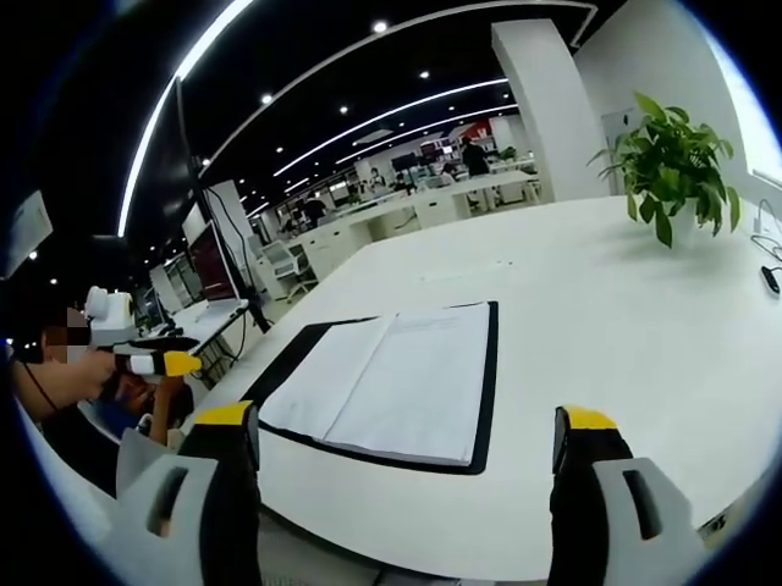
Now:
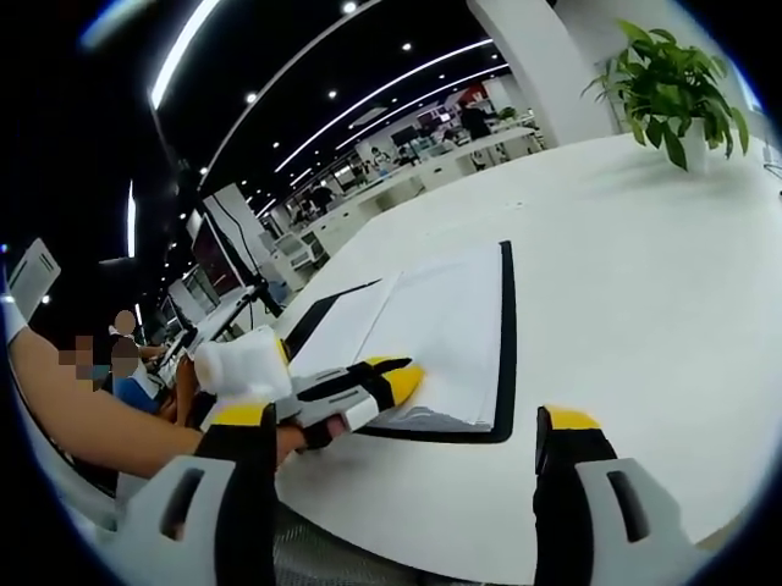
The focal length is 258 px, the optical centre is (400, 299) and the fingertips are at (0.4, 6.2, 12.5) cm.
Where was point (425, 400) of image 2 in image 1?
[411, 437]
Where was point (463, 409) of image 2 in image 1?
[446, 447]
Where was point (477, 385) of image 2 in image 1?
[458, 428]
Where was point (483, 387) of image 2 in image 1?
[464, 430]
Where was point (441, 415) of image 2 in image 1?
[425, 450]
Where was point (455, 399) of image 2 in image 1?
[437, 438]
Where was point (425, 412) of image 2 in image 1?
[411, 446]
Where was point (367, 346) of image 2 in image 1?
[361, 384]
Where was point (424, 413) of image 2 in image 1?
[410, 447]
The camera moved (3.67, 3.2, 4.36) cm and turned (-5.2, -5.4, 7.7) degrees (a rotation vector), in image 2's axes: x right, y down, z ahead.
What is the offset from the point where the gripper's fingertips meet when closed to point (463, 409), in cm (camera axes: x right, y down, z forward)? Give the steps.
Same point in image 1: (446, 447)
Lens distortion: too large to triangulate
Depth by eye: about 19.1 cm
Right of the camera: about 5.1 cm
Down from the camera: about 8.9 cm
Offset = (right, down, depth) - fingertips = (5.1, 8.9, 19.1) - (0.4, 6.2, 12.5) = (4.7, 2.7, 6.6) cm
Between the fingers? no
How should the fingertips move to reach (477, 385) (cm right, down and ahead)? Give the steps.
Same point in image 1: (458, 428)
Lens distortion: too large to triangulate
Depth by eye: about 20.4 cm
Right of the camera: about 6.5 cm
Down from the camera: about 7.3 cm
Offset = (right, down, depth) - fingertips = (6.5, 7.3, 20.4) - (0.4, 6.2, 12.5) = (6.1, 1.1, 7.9) cm
Between the fingers? no
